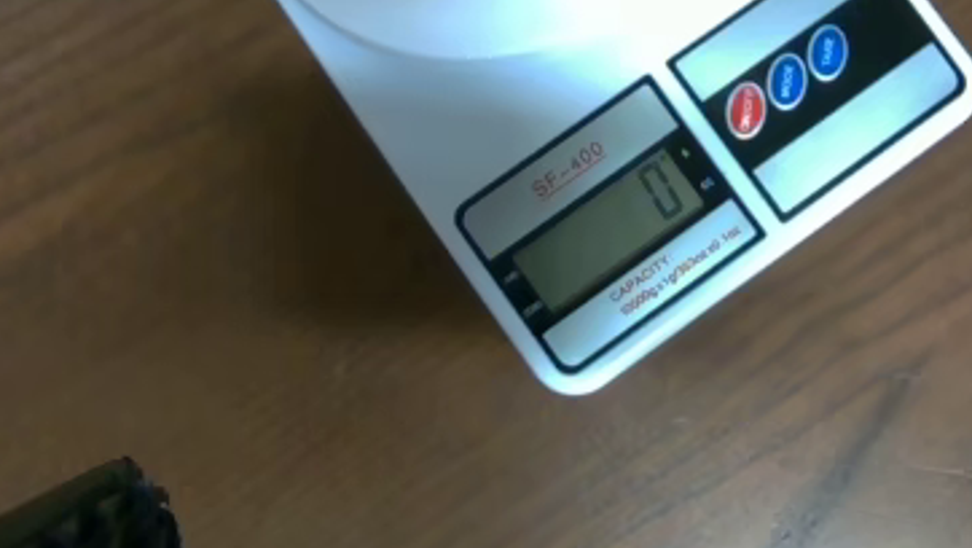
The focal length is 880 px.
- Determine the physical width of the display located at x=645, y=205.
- 1.9 centimetres
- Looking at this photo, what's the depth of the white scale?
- 24.2 centimetres
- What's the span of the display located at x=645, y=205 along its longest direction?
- 5.1 centimetres
